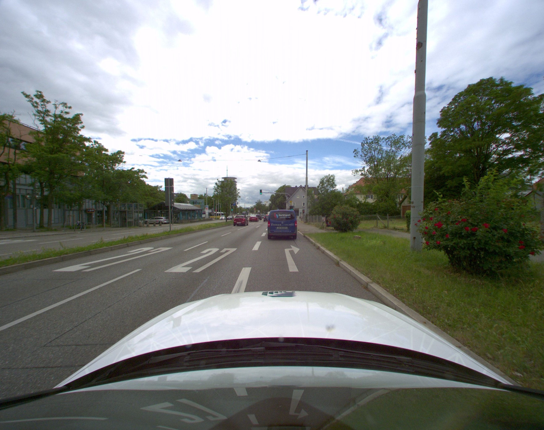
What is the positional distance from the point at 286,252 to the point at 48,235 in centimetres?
2414

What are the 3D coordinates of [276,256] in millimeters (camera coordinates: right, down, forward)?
(31, 1539, 7396)

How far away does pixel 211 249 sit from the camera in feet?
29.8

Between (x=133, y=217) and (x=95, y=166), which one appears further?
(x=133, y=217)

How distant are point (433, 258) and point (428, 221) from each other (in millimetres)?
1678

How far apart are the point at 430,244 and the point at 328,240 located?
16.6ft

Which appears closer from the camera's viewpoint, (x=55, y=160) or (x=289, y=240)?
(x=289, y=240)

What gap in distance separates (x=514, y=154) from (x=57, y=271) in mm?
37953

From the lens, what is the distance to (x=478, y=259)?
4.36 m

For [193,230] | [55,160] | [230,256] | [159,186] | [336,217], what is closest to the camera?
[230,256]

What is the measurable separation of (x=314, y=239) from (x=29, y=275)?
10.5 metres

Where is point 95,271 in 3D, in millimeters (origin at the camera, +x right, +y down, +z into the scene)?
(-4904, 1541, 5530)

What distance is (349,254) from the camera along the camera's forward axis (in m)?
6.64

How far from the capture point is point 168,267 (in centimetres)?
603

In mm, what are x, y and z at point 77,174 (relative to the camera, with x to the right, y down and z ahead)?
(-24751, -4866, 25348)

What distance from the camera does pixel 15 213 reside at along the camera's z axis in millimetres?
25126

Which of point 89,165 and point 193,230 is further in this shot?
point 89,165

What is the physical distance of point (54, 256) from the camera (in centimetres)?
649

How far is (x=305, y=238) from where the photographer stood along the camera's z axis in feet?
42.0

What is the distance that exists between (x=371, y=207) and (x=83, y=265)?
3318 centimetres

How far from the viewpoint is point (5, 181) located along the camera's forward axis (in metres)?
23.6

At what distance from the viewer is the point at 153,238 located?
38.2 feet

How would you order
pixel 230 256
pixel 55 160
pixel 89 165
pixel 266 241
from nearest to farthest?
pixel 230 256 → pixel 266 241 → pixel 55 160 → pixel 89 165
